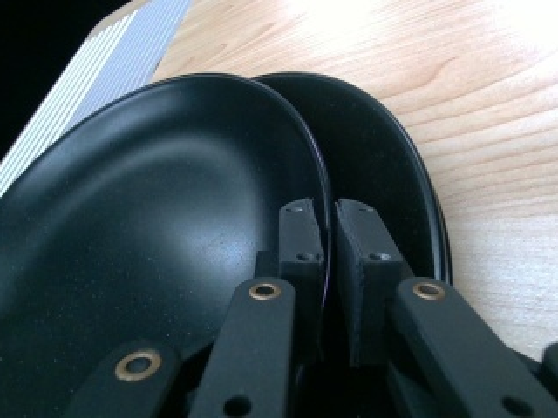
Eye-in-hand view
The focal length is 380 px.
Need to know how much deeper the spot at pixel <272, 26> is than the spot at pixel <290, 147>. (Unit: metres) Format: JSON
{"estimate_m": 0.145}
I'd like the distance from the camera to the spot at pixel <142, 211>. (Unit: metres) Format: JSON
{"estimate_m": 0.197}
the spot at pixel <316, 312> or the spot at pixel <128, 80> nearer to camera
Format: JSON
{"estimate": "spot at pixel <316, 312>"}
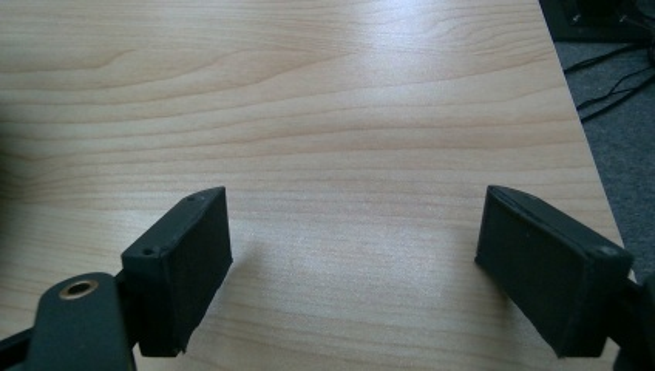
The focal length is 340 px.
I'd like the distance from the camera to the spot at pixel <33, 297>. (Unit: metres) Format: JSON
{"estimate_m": 0.106}
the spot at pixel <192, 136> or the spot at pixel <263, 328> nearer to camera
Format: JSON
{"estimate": "spot at pixel <263, 328>"}
